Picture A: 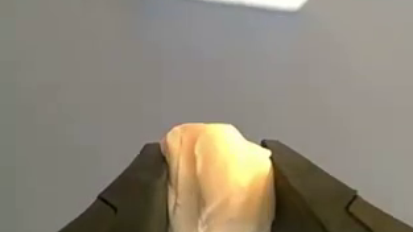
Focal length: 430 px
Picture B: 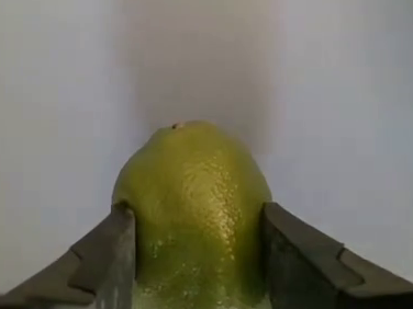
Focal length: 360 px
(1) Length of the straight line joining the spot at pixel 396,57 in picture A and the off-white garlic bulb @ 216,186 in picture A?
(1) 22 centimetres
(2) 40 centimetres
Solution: (2)
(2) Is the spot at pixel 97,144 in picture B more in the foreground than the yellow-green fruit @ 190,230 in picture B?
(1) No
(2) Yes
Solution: (1)
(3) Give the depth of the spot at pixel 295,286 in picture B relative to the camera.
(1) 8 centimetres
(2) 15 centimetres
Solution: (1)
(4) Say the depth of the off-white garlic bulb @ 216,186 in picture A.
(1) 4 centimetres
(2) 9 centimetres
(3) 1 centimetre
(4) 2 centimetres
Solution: (2)
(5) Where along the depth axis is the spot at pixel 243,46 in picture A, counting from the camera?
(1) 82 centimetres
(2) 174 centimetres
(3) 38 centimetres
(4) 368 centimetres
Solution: (3)
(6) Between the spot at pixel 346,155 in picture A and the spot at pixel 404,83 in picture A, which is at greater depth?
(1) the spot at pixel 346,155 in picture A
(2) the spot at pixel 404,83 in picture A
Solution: (2)
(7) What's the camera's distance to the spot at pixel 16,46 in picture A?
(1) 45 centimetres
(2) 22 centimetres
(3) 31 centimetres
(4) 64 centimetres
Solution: (3)
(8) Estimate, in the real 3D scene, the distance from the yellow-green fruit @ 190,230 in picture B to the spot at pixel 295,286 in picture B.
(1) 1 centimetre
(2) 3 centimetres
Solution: (2)
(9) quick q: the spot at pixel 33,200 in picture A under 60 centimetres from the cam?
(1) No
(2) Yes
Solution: (2)
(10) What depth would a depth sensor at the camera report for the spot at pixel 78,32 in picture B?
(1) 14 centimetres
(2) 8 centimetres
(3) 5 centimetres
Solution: (1)
